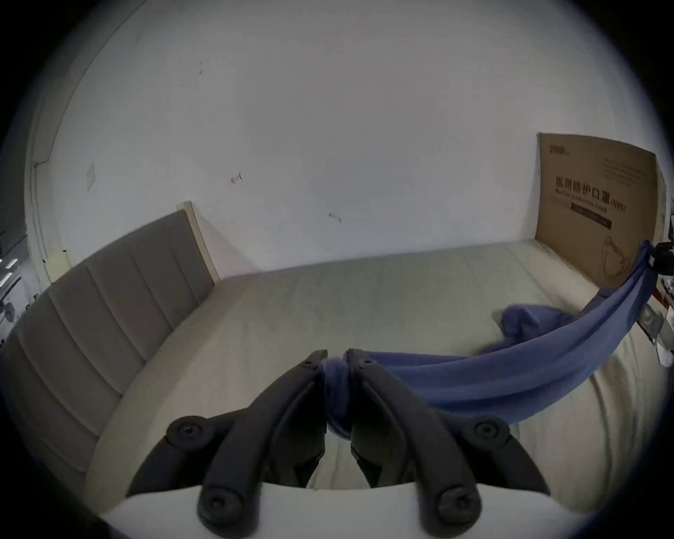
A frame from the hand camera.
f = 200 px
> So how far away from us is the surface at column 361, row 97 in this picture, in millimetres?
480 millimetres
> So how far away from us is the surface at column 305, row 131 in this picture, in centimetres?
55.1 centimetres
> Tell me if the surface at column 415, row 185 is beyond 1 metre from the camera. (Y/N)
N
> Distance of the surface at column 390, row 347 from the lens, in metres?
0.354 metres
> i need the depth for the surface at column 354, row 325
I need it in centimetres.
42.8 centimetres
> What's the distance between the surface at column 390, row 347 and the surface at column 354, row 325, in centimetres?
10.2 centimetres
